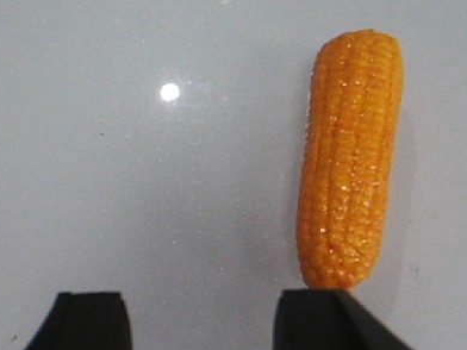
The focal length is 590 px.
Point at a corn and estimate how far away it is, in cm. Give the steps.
Location: (356, 82)
Edge pixels: (305, 155), (391, 164)
Size in the image = sqrt((391 - 305)^2 + (164 - 155)^2) = 86 px
True size ≈ 3.8 cm
Distance = focal length * true size / size in the image = 590 * 3.8 / 86 = 26.1 cm
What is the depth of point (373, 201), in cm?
26.0
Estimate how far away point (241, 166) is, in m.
0.316
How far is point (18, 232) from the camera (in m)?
0.320
